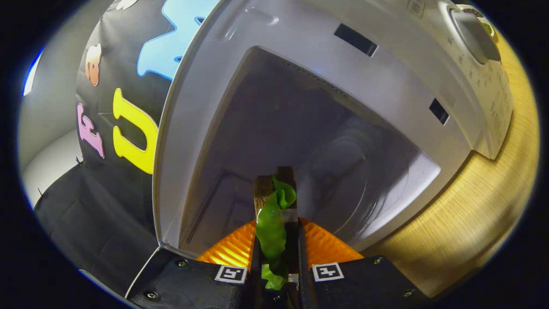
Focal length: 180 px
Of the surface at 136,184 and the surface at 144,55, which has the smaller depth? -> surface at 144,55
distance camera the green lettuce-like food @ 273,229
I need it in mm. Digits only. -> 101
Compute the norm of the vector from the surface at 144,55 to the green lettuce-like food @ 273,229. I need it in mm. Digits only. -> 594
